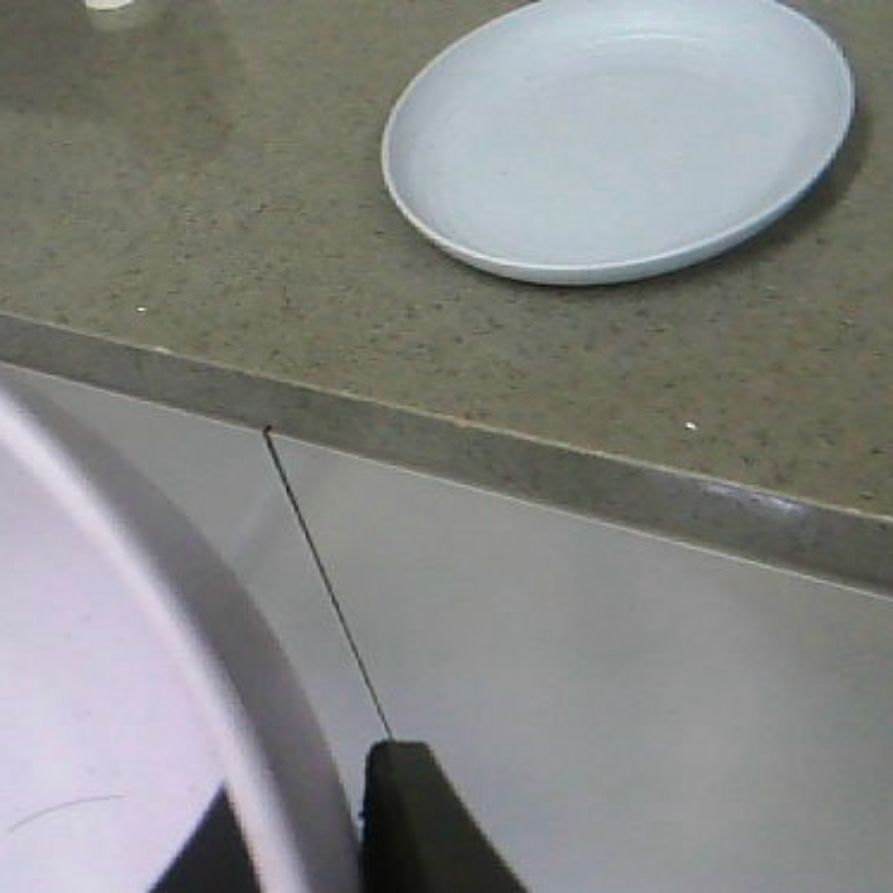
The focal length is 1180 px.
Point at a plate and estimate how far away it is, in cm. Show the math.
Position in the image: (590, 142)
Endpoints: (383, 142), (841, 142)
Apparent size = 841 - 383 = 458 px
True size ≈ 22.1 cm
Distance from the camera = focal length × true size / apparent size = 1180 × 22.1 / 458 = 56.9 cm
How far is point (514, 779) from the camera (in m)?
0.86
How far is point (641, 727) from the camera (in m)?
0.69
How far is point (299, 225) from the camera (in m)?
0.64
